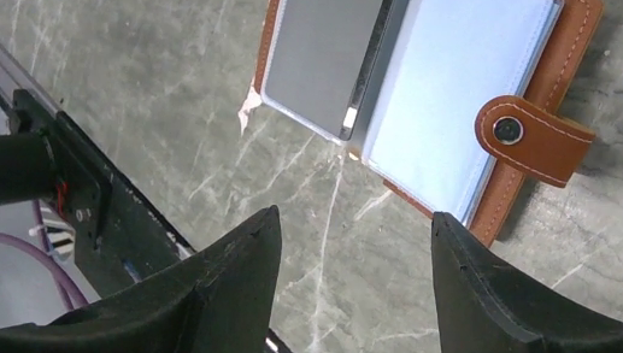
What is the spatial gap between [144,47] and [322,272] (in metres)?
0.21

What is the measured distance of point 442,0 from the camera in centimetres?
19.3

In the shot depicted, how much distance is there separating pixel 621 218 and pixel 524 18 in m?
0.08

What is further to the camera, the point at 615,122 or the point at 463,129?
the point at 463,129

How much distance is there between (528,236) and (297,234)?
0.14 m

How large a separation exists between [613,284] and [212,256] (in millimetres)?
146

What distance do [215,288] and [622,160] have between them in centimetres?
14.6

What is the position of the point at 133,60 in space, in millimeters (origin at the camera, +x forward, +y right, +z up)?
(401, -131, 86)

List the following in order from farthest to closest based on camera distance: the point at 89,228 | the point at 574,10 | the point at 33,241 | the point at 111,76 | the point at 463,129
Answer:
the point at 33,241 → the point at 89,228 → the point at 111,76 → the point at 463,129 → the point at 574,10

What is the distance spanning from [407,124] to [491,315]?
0.485 feet

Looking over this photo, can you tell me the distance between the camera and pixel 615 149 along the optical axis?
0.17 m

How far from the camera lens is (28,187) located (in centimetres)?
48.9

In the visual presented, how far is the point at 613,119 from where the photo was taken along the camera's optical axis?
6.60 inches

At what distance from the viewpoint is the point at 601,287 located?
0.18m

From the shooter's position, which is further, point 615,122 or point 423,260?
point 423,260

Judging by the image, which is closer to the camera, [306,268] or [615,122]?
[615,122]

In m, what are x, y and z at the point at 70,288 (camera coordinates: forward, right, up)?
(0.540, -0.231, -0.108)

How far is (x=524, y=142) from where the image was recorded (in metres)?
0.16

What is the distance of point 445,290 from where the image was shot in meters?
0.11

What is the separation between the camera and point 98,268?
0.49 m

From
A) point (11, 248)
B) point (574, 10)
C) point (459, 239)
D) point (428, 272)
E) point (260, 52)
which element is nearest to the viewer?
point (459, 239)

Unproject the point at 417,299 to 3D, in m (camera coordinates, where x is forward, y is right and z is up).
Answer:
(0.243, 0.050, -0.057)

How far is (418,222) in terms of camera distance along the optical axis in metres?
0.23
